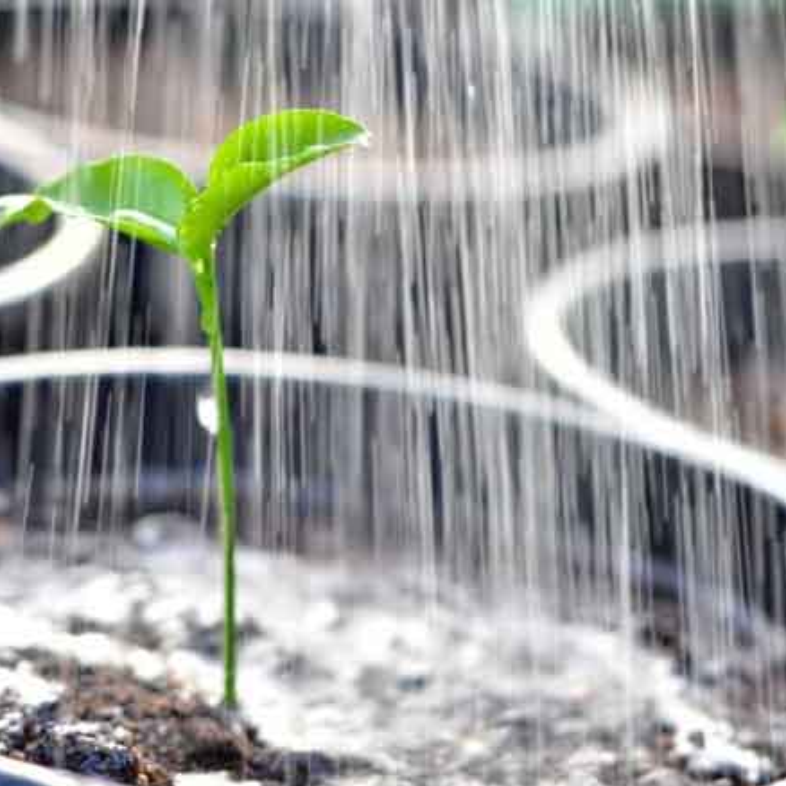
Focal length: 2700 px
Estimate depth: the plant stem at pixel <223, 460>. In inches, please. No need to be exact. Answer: ~14 in
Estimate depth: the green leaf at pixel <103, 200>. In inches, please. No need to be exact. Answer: ~14 in
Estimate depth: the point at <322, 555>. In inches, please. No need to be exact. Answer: ~18 in
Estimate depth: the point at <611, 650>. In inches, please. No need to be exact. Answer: ~17 in
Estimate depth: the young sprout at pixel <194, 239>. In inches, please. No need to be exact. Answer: ~14 in
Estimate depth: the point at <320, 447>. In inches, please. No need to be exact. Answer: ~18 in
